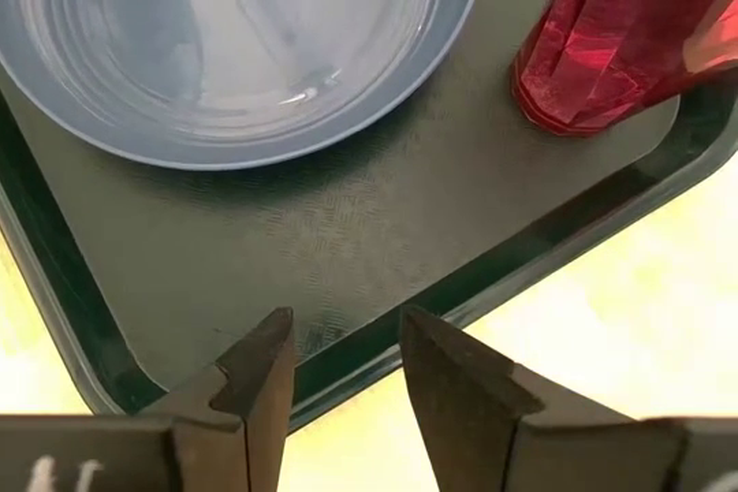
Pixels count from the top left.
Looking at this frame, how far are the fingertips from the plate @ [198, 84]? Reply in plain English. The gap from the gripper tips to the plate @ [198, 84] is around 15.8 centimeters.
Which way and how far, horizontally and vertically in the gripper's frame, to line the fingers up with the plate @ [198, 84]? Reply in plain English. Aligning the claw with the plate @ [198, 84] in the tool frame takes 6.2 centimeters to the left and 5.5 centimeters up.
